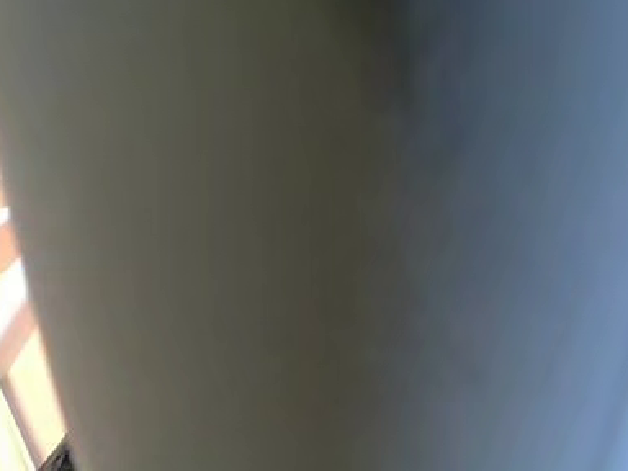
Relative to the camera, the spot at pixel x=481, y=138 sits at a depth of 4 cm.
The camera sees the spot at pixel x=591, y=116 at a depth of 4 cm.
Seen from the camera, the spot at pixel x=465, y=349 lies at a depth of 5 cm.
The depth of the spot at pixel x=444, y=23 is 4 cm.
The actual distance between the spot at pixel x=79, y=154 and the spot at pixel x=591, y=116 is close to 4 cm.
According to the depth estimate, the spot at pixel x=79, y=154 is 5 cm from the camera.
